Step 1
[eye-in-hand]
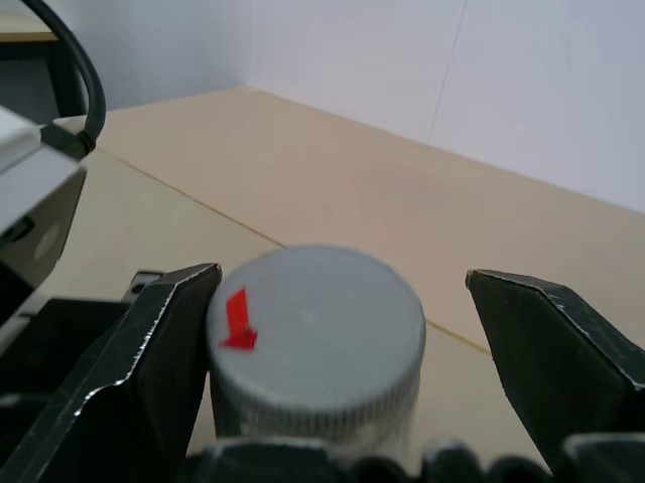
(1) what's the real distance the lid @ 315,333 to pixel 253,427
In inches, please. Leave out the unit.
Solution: 0.7
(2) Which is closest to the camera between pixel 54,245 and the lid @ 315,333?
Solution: lid @ 315,333
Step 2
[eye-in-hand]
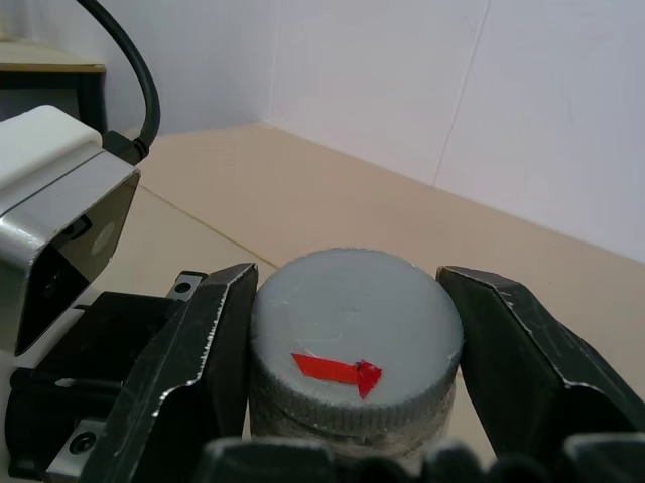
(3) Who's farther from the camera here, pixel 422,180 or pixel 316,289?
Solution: pixel 422,180
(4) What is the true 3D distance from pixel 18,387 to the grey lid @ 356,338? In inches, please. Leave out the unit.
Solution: 3.7
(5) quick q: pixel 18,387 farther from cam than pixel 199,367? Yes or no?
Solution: Yes
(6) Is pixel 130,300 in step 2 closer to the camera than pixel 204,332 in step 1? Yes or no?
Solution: No
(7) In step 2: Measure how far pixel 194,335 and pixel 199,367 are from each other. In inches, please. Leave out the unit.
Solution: 0.3
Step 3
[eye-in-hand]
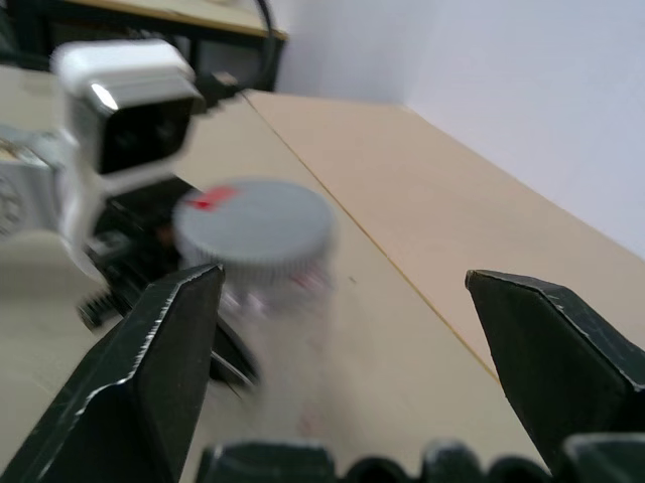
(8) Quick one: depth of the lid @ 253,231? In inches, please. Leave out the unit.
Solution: 4.7
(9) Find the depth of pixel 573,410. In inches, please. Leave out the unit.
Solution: 2.6
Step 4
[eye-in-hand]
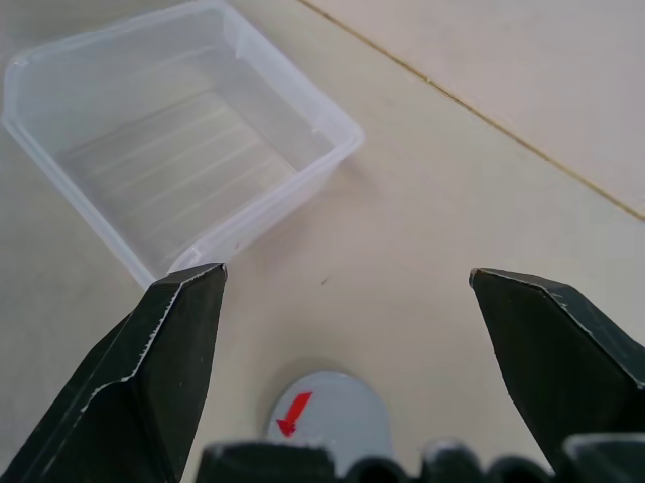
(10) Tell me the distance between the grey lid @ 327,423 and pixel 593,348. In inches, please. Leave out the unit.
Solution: 4.5
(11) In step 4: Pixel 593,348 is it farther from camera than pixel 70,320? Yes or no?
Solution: No
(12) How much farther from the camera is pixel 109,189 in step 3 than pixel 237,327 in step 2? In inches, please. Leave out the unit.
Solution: 3.5
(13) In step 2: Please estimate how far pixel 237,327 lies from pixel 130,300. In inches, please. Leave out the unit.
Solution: 2.9
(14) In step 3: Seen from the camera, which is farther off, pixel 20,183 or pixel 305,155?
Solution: pixel 305,155
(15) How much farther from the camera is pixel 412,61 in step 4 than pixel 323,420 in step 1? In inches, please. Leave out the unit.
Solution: 8.7
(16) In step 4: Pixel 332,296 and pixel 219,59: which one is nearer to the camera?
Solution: pixel 332,296
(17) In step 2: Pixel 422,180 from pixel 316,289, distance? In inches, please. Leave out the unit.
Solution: 23.1
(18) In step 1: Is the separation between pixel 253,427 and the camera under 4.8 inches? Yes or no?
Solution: Yes
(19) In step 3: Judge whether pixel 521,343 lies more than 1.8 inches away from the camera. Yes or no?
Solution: Yes
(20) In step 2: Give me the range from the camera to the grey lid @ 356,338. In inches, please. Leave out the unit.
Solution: 3.1
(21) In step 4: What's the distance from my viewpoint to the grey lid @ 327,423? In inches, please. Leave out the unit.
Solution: 6.1
